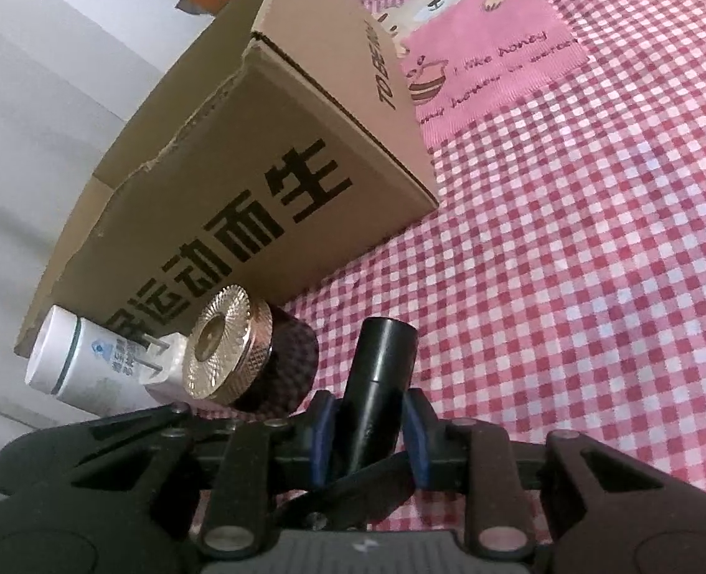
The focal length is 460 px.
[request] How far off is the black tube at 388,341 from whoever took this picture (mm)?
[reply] 163 millimetres
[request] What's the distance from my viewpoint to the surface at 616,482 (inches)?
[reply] 2.8 inches
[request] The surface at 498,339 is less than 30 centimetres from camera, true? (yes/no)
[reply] yes
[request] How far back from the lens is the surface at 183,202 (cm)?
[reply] 20.0 centimetres
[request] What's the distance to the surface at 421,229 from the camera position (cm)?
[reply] 22.3 centimetres
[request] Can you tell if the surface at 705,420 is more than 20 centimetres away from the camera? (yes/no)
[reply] no
